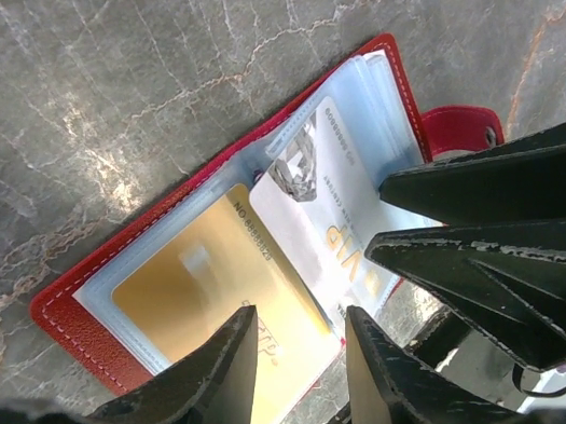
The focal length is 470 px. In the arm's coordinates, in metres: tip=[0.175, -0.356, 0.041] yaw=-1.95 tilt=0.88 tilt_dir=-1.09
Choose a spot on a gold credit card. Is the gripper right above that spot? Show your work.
Gold credit card: pixel (218, 270)
Spot straight below the gripper: (263, 300)
Offset right in the image ≈ -0.017 m
Offset up in the image ≈ 0.015 m
Image right, in the arm's axes = (cos(yaw), sin(yaw)) = (cos(-1.95), sin(-1.95)) = (-0.370, -0.929)
Image up, in the arm's axes = (-sin(yaw), cos(yaw)) = (0.929, -0.370)
Move = offset right × image right + offset up × image up = -0.017 × (-0.370, -0.929) + 0.015 × (0.929, -0.370) = (0.020, 0.010) m
New position = tip + move = (0.175, -0.356) + (0.020, 0.010) = (0.195, -0.346) m
Distance to move = √(0.020² + 0.010²) = 0.022 m
Lined up (within 0.02 m)? 0.022 ≥ 0.02, so no
